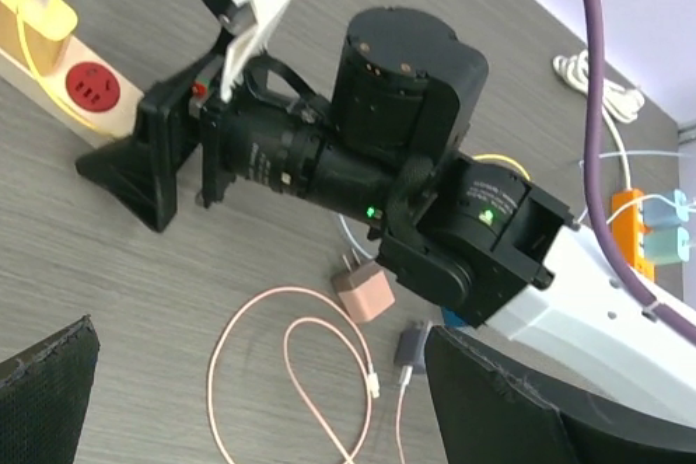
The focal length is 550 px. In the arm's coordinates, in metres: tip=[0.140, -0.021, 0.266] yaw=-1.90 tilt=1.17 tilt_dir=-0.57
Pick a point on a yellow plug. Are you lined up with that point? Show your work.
Yellow plug: pixel (48, 20)
Where the gripper would land, going straight down: (75, 373)
Gap right in the image ~ -0.048 m
Gap up in the image ~ 0.198 m
Image right, in the arm's axes = (cos(yaw), sin(yaw)) = (cos(-1.90), sin(-1.90)) = (-0.323, -0.946)
Image up, in the arm's axes = (-sin(yaw), cos(yaw)) = (0.946, -0.323)
Move = gap right * image right + gap up * image up = -0.048 * (-0.323, -0.946) + 0.198 * (0.946, -0.323) = (0.203, -0.019) m
Target = tip + move = (0.140, -0.021) + (0.203, -0.019) = (0.343, -0.040) m
Distance to move = sqrt(0.203**2 + (-0.019)**2) = 0.204 m
Lined up (within 0.02 m)? 0.204 >= 0.02, so no
